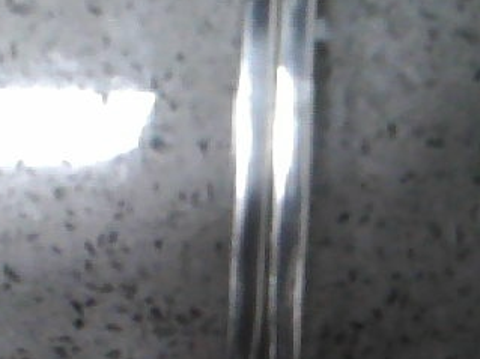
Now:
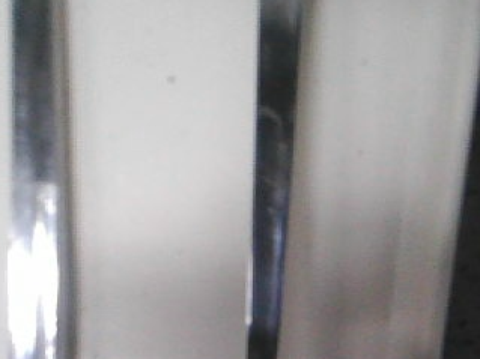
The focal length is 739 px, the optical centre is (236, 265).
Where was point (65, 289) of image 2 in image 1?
out of view
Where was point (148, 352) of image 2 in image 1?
out of view
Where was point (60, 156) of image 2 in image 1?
out of view
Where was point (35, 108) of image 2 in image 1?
out of view
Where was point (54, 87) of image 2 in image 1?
out of view
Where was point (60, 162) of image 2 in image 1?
out of view
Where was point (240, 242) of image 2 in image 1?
out of view
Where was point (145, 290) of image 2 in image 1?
out of view
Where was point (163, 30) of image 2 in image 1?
out of view
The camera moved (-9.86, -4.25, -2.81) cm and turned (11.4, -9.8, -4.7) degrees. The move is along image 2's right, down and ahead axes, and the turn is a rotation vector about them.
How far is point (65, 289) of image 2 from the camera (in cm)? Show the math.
Match in image 1: out of view, so can't triangulate
Estimated depth ≈ 15.3 cm
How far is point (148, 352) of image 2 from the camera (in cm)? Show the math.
Match in image 1: out of view, so can't triangulate
Estimated depth ≈ 15.3 cm
